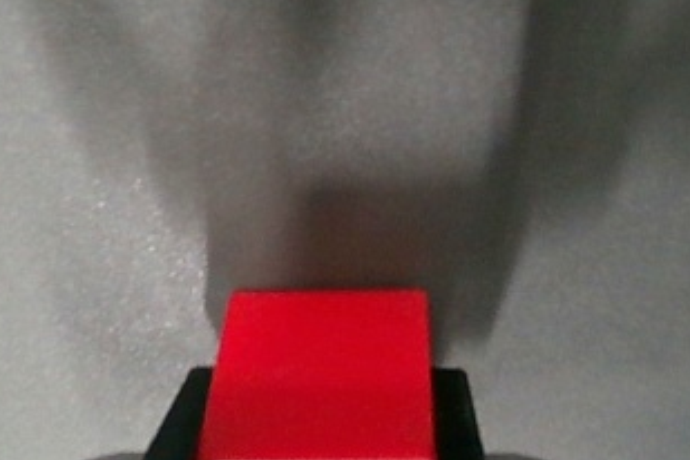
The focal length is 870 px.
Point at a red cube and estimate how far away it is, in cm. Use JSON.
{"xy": [322, 436], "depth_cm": 13.0}
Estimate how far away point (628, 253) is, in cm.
15.6
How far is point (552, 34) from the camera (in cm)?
13.1
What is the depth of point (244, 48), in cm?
13.2
